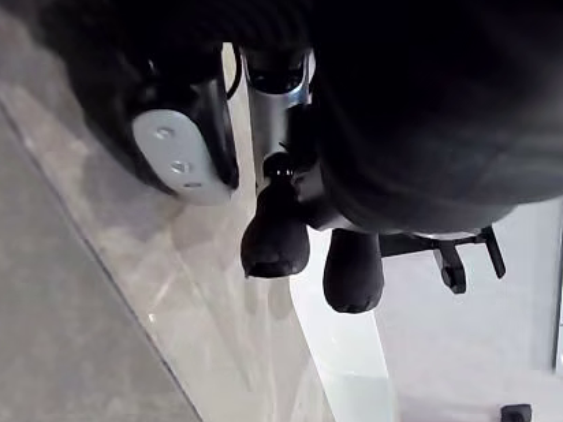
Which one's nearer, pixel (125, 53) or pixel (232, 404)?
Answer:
pixel (125, 53)
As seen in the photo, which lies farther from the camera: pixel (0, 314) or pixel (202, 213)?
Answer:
pixel (202, 213)
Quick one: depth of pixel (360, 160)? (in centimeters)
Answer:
6.1 centimetres
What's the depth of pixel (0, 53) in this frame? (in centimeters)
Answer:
6.7 centimetres
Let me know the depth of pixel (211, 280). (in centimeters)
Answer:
13.0 centimetres
